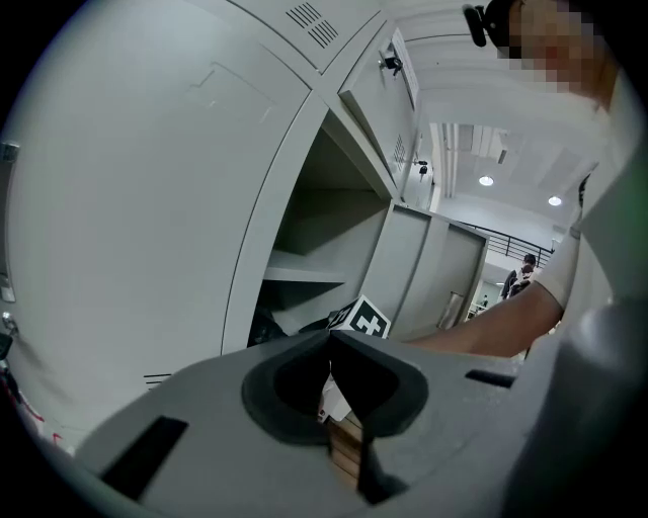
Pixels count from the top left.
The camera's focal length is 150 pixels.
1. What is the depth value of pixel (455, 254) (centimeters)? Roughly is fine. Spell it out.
twenty-nine centimetres
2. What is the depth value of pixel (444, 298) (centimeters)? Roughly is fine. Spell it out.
thirty centimetres
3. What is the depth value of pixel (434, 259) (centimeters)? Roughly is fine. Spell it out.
thirty centimetres
